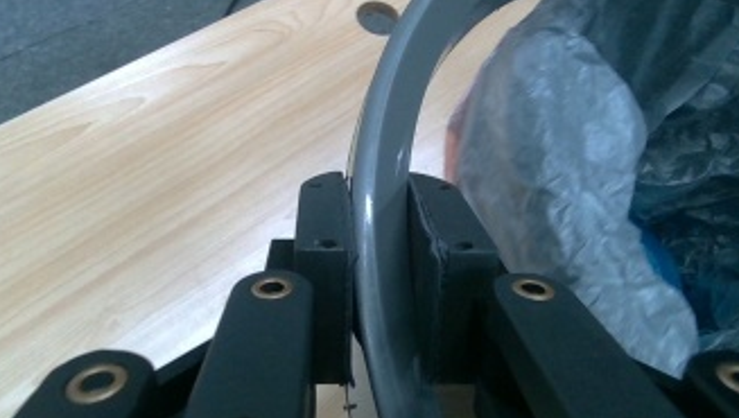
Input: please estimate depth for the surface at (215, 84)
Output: 0.459m or so.
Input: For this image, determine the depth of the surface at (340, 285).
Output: Roughly 0.081m from the viewpoint.
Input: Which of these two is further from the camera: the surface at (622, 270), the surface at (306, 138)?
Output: The surface at (306, 138).
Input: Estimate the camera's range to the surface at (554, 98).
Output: About 0.157m.
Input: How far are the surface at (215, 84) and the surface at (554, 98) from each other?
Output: That's roughly 0.372m.
